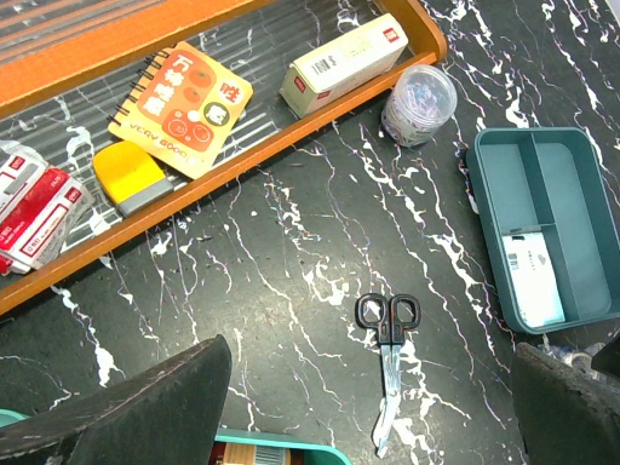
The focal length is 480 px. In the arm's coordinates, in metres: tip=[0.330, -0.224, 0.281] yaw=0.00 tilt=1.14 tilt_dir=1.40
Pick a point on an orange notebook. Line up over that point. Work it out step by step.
Orange notebook: pixel (181, 112)
Spot straight below the gripper: (259, 384)
Offset right in the picture ≈ -0.081 m
Offset up in the picture ≈ 0.221 m
Picture right, in the arm's axes = (cos(yaw), sin(yaw)) = (cos(0.00), sin(0.00)) = (1.000, 0.000)
Picture up, in the arm's axes = (-sin(yaw), cos(yaw)) = (0.000, 1.000)
Move = offset right × picture right + offset up × picture up = -0.081 × (1.000, 0.000) + 0.221 × (0.000, 1.000) = (-0.081, 0.221) m
Goal = tip + move = (0.330, -0.224) + (-0.081, 0.221) = (0.249, -0.003) m
Distance to move = √((-0.081)² + 0.221²) = 0.235 m
Lined up to begin with (within 0.02 m)? 0.235 ≥ 0.02, so no
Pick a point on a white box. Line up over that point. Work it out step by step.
White box: pixel (361, 55)
Spot straight below the gripper: (259, 384)
Offset right in the picture ≈ 0.062 m
Offset up in the picture ≈ 0.283 m
Picture right, in the arm's axes = (cos(yaw), sin(yaw)) = (cos(0.00), sin(0.00)) = (1.000, 0.000)
Picture up, in the arm's axes = (-sin(yaw), cos(yaw)) = (0.000, 1.000)
Move = offset right × picture right + offset up × picture up = 0.062 × (1.000, 0.000) + 0.283 × (0.000, 1.000) = (0.062, 0.283) m
Goal = tip + move = (0.330, -0.224) + (0.062, 0.283) = (0.392, 0.059) m
Distance to move = √(0.062² + 0.283²) = 0.290 m
Lined up to begin with (within 0.02 m)? 0.290 ≥ 0.02, so no
